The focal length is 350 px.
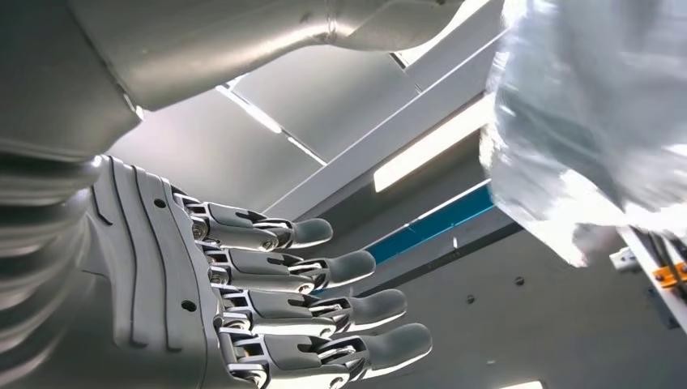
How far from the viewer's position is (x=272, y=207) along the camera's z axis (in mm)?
2510
